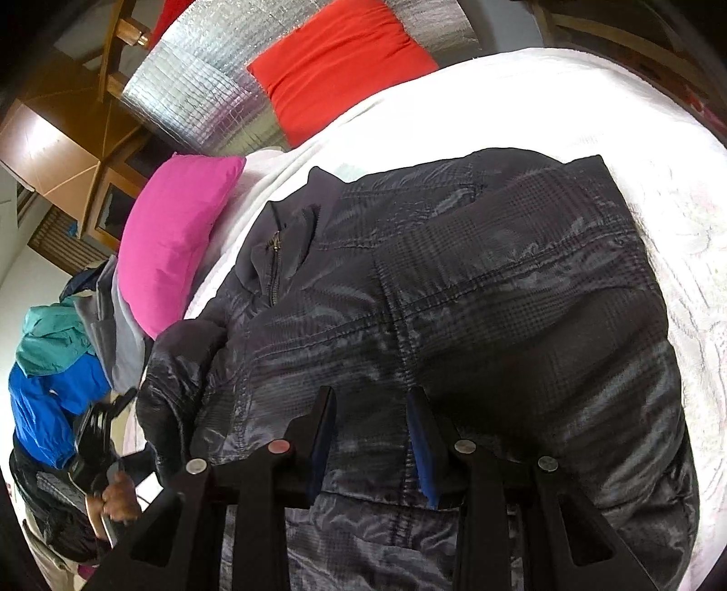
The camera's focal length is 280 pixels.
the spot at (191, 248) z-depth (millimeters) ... 402
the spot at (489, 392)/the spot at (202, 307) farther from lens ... spot at (202, 307)
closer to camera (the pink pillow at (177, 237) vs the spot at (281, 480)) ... spot at (281, 480)
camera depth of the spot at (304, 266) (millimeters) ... 236
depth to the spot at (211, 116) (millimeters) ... 628
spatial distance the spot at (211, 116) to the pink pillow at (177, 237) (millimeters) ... 618
